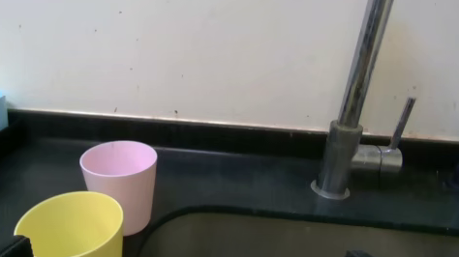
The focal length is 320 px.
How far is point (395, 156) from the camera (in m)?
0.37
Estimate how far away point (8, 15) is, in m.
0.46
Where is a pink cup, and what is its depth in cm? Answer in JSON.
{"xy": [117, 163], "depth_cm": 34.0}
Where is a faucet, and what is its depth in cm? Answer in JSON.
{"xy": [348, 156], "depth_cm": 36.3}
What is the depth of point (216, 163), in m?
0.46
